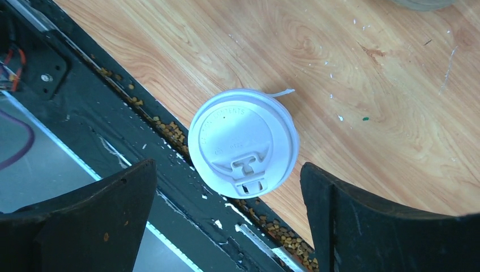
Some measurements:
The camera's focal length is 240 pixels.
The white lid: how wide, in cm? 8.4 cm
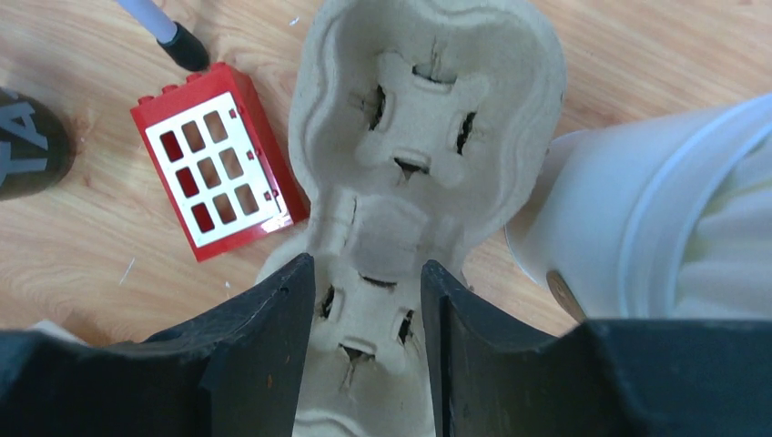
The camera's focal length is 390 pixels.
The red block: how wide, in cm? 6.8 cm
